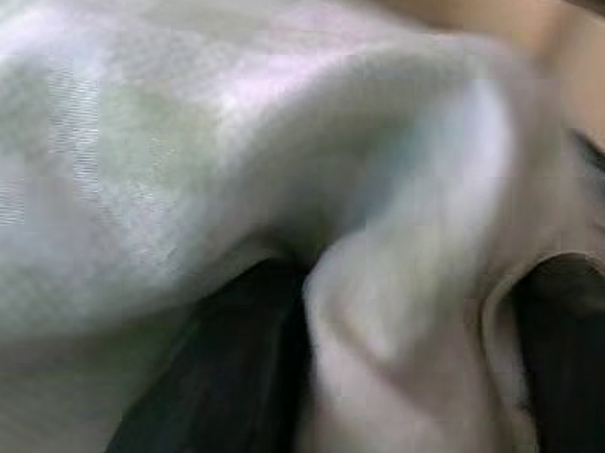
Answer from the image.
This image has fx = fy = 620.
### Tell me the distance from the viewpoint to the cloth at (381, 340). Measure in cm. Answer in JSON.
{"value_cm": 7.1}

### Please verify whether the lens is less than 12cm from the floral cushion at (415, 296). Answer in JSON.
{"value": null}

### Please give distance of pixel (0, 284) from pixel (416, 436). Measure in cm. Answer in JSON.
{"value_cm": 4.7}

